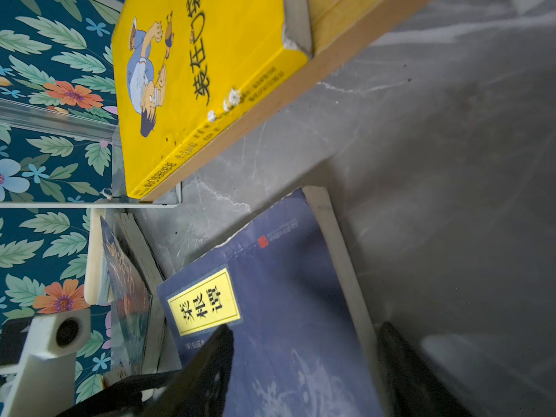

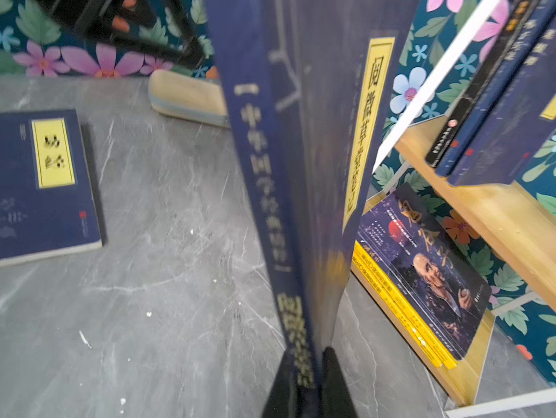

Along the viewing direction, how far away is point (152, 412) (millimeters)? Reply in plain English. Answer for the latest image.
The distance from the camera to point (152, 412) comes out to 244 mm.

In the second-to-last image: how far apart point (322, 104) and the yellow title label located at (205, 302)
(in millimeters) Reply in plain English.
The actual distance between point (322, 104) and the yellow title label located at (205, 302) is close to 140 mm.

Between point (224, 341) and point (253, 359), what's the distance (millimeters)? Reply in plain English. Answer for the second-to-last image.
Measured in 3D, the distance from point (224, 341) to point (253, 359) is 52 mm.

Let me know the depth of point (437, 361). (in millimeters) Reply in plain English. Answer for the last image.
From the look of it, point (437, 361) is 321 mm from the camera.

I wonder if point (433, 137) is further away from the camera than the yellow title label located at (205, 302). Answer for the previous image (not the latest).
no

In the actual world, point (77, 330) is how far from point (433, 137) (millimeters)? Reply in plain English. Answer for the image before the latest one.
The segment joining point (77, 330) and point (433, 137) has a length of 301 mm.

